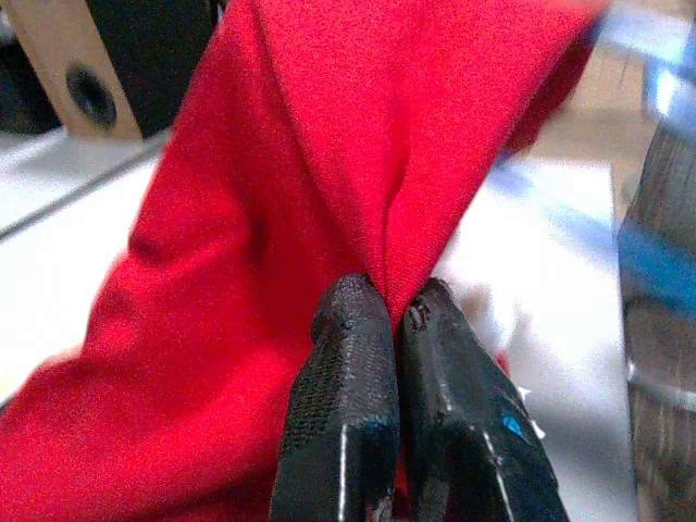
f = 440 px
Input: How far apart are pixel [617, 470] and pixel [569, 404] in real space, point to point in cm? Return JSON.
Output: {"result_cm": 4.7}
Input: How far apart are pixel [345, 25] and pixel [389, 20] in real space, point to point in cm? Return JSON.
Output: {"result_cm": 1.1}
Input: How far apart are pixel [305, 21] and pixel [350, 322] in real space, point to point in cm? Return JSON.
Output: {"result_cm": 8.2}
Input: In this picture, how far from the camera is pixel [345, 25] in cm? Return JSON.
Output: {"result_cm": 10.9}
